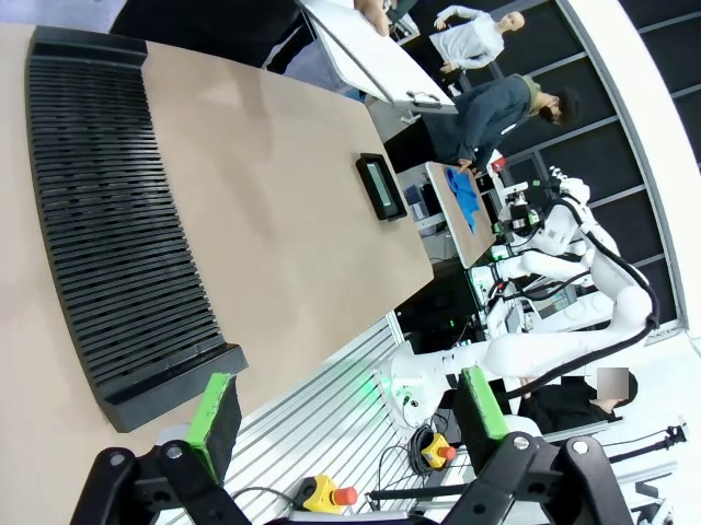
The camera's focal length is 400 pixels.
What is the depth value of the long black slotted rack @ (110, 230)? 38 centimetres.
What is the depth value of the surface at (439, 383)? 103 centimetres.
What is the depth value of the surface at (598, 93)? 362 centimetres.
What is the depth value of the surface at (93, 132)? 38 centimetres.
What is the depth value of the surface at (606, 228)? 400 centimetres.
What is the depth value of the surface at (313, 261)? 71 centimetres.
